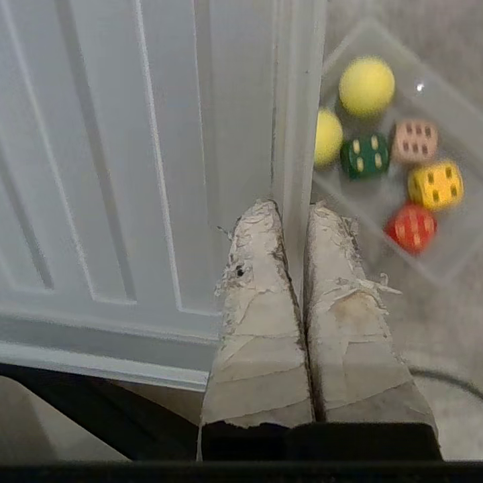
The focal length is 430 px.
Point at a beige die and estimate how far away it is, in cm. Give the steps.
Position in the image: (415, 141)
Edge pixels: (392, 140), (438, 142)
Apparent size = sqrt((438 - 392)^2 + (142 - 140)^2) = 46 px
Actual size: about 5.4 cm
Distance = focal length * actual size / apparent size = 430 * 5.4 / 46 = 50.5 cm
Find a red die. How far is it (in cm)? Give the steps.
Position in the image: (410, 227)
Edge pixels: (395, 212), (431, 242)
Apparent size = sqrt((431 - 395)^2 + (242 - 212)^2) = 47 px
Actual size: about 5.5 cm
Distance = focal length * actual size / apparent size = 430 * 5.5 / 47 = 50.3 cm
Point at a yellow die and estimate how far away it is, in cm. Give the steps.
Position in the image: (435, 186)
Edge pixels: (430, 162), (439, 211)
Apparent size = sqrt((439 - 430)^2 + (211 - 162)^2) = 50 px
Actual size: about 5.9 cm
Distance = focal length * actual size / apparent size = 430 * 5.9 / 50 = 50.7 cm
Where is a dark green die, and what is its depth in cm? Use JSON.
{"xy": [365, 155], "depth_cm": 50.3}
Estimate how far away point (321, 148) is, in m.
0.497
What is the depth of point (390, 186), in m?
0.556
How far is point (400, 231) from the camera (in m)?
0.506
